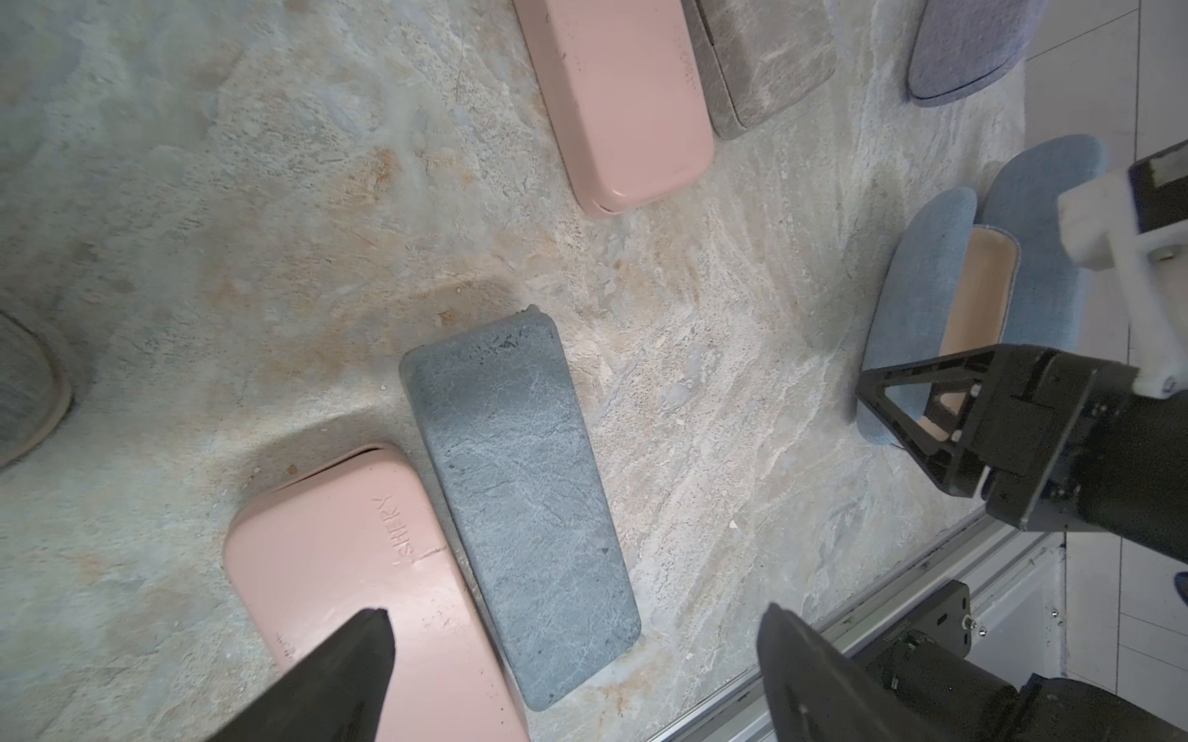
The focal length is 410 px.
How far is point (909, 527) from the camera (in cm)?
34.7
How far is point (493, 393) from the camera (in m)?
0.165
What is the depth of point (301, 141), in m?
0.160
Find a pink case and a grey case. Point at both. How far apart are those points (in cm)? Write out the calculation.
Pink case: pixel (612, 50), depth ≈ 17.5 cm
Grey case: pixel (489, 384), depth ≈ 16.4 cm
Gap across the image ≈ 14.2 cm
Depth gap = 17.5 - 16.4 = 1.1 cm
Total distance = sqrt(gap across the image^2 + depth gap^2) = sqrt(14.2^2 + 1.1^2) = 14.2 cm
